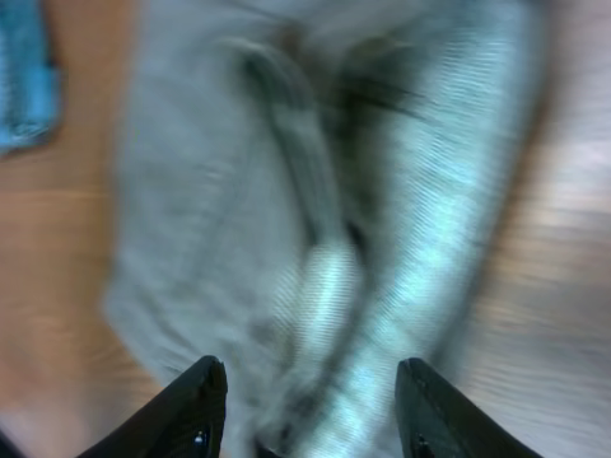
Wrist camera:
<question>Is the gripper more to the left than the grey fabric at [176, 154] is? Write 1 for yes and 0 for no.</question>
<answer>0</answer>
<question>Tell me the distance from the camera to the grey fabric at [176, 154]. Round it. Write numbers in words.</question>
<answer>Twelve inches</answer>
